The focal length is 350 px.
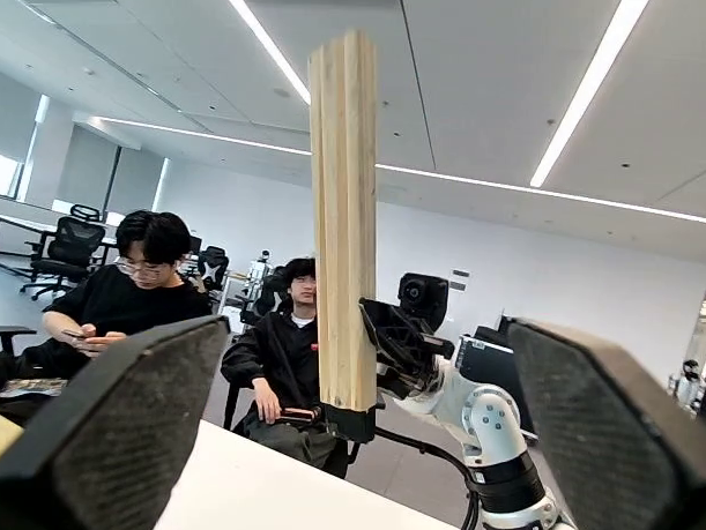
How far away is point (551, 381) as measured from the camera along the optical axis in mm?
72

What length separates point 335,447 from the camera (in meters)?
1.078

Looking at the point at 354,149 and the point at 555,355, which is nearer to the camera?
the point at 555,355

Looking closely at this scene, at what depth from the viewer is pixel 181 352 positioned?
7.2cm

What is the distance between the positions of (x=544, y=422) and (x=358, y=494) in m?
0.670

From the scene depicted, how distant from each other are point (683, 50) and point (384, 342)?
2395 millimetres

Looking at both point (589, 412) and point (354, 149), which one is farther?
point (354, 149)

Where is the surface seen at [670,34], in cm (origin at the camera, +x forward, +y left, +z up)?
(167.8, -150.1, 109.3)

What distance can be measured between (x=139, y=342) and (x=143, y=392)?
0.034ft

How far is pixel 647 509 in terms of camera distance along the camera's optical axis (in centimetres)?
4.6

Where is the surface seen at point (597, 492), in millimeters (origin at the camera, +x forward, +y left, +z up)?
(57, -43, -40)

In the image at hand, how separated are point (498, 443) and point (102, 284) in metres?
1.289

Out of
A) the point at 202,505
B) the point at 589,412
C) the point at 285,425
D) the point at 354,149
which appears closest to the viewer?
the point at 589,412

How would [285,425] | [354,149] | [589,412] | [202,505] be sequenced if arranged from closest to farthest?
[589,412], [354,149], [202,505], [285,425]

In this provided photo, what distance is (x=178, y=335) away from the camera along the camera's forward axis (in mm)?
72

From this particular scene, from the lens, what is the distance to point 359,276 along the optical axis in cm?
30.3

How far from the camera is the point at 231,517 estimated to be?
48.6 centimetres

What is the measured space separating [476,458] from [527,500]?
0.055m

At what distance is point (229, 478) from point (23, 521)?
648mm

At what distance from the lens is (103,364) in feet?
0.198

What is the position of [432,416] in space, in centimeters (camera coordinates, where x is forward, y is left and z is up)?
(35.6, -8.4, -16.0)

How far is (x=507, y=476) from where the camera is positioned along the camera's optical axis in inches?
12.66

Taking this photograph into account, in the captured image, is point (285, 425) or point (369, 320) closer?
point (369, 320)
